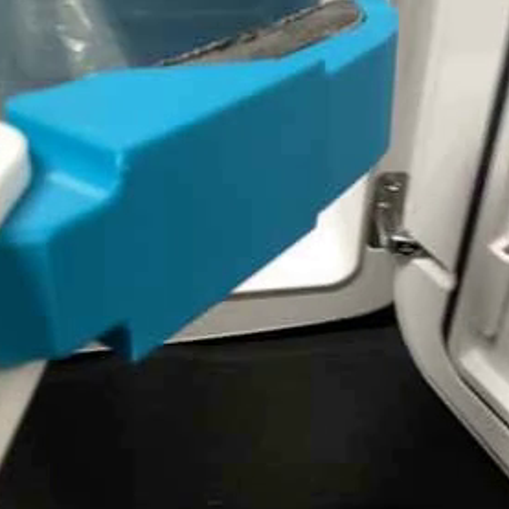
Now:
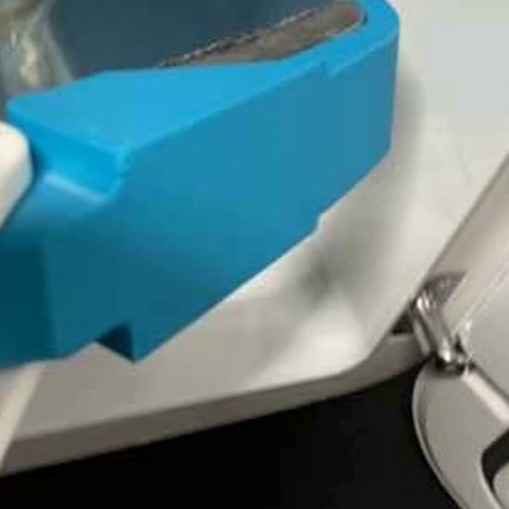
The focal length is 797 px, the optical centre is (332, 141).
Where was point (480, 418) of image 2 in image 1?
[432, 293]
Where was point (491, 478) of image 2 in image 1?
[447, 348]
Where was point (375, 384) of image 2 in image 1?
[382, 317]
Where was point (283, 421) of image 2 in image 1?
[300, 337]
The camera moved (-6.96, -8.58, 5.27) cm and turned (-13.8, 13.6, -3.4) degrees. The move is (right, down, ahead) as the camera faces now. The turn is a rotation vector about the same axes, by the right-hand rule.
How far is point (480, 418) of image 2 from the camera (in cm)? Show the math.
Same point in image 1: (432, 293)
Lens distortion: small
Without the rotation = (432, 293) rotated by (13.8, -13.6, 3.4) degrees = (238, 98)
Disparity in y = 98 - 418 = -320 px
Pixels from centre = 98 - 141 = -43 px
Depth = (focal length * move down - pixels from centre * move ahead) / disparity = (797 * (-8.58) - (-43) * 5.27) / (-320) = (-6838.26 - (-226.61)) / (-320) = -6611.65 / (-320) = 20.7 cm
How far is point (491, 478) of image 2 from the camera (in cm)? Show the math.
Same point in image 1: (447, 348)
Lens distortion: small
Without the rotation = (447, 348) rotated by (13.8, -13.6, 3.4) degrees = (249, 151)
Disparity in y = 151 - 478 = -327 px
Pixels from centre = 151 - 141 = 10 px
Depth = (focal length * move down - pixels from centre * move ahead) / disparity = (797 * (-8.58) - 10 * 5.27) / (-327) = (-6838.26 - 52.7) / (-327) = -6890.96 / (-327) = 21.1 cm
